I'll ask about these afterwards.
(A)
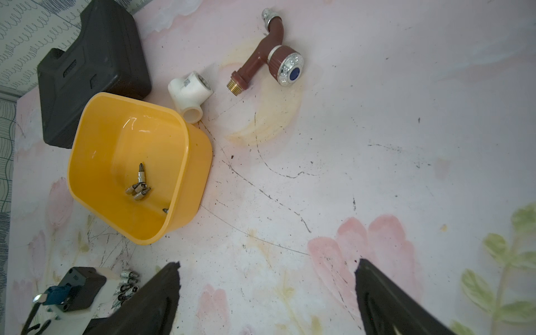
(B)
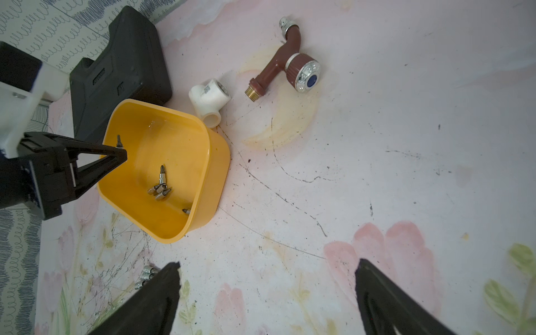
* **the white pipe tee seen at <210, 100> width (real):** 5.8 cm
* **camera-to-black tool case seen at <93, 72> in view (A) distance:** 31.3 cm
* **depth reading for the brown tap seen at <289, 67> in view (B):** 23.2 cm
